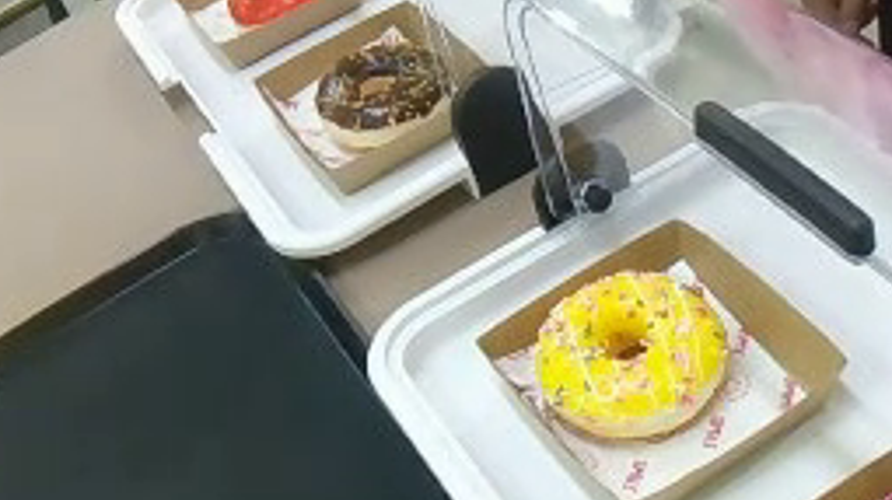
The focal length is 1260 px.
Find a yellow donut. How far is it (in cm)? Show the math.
Location: (627, 358)
Endpoints: (536, 356), (725, 356)
Apparent span = 725 - 536 = 189 px
True span ≈ 9.2 cm
Depth = focal length * true span / apparent span = 1260 * 9.2 / 189 = 61.3 cm
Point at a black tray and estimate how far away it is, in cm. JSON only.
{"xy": [187, 491], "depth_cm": 66.2}
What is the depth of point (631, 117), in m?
0.687
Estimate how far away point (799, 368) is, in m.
0.597
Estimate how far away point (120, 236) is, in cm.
83.1
